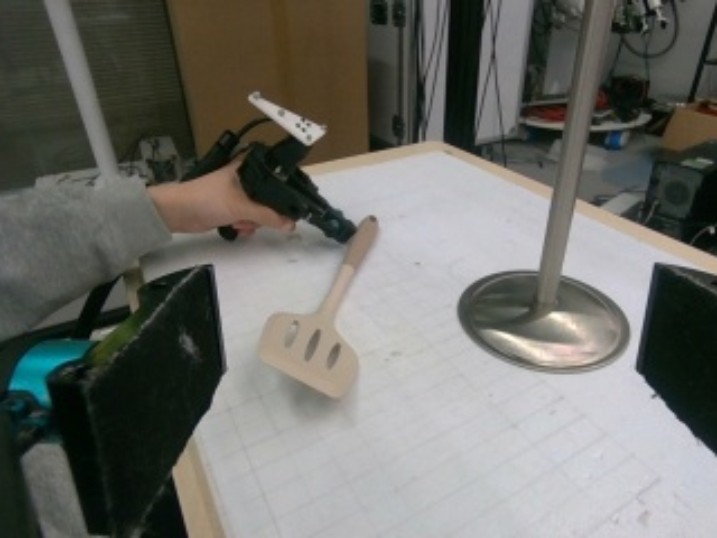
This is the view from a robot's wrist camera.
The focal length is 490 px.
[INFO] camera depth of the spatula near column 312, row 341: 0.36 m
[INFO] sensor-to-spot at column 52, row 357 distance: 0.07 m
[INFO] 3D distance between the spot at column 516, row 50 and the spatula near column 312, row 341: 2.40 m
[INFO] estimated 3D distance, the spot at column 641, row 162 to the spot at column 52, row 357: 3.26 m
[INFO] spatial distance the spot at column 86, row 95 to the spot at column 124, row 424: 2.54 m
